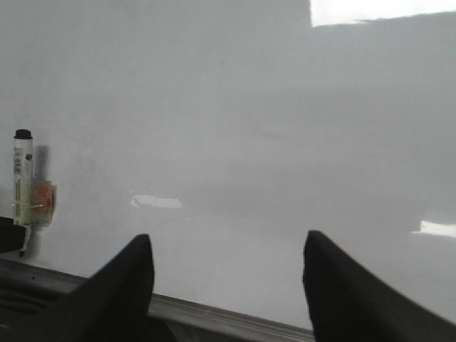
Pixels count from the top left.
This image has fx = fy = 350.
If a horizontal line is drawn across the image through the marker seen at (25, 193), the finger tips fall below it.
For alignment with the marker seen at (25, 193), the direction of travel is left.
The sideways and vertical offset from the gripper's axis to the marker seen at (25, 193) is 0.203m left and 0.081m down.
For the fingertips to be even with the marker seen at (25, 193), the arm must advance 0.224m.
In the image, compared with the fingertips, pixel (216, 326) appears lower.
